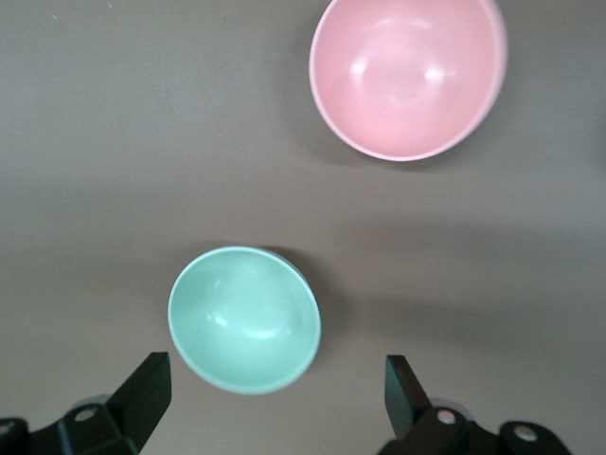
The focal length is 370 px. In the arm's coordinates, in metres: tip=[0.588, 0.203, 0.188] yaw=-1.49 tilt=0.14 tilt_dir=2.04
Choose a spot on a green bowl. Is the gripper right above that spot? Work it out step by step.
Green bowl: at (244, 315)
Where the gripper would land: (318, 258)
Offset right in the image ~ -0.072 m
Offset up in the image ~ -0.057 m
Image right, in the arm's axes = (cos(yaw), sin(yaw)) = (cos(-1.49), sin(-1.49)) = (0.081, -0.997)
Image up, in the arm's axes = (-sin(yaw), cos(yaw)) = (0.997, 0.081)
Move = offset right * image right + offset up * image up = -0.072 * (0.081, -0.997) + (-0.057) * (0.997, 0.081) = (-0.063, 0.067) m
Target = tip + move = (0.588, 0.203) + (-0.063, 0.067) = (0.525, 0.270) m
Distance to move = sqrt((-0.063)**2 + 0.067**2) = 0.092 m
Lined up (within 0.02 m)? 0.092 >= 0.02, so no
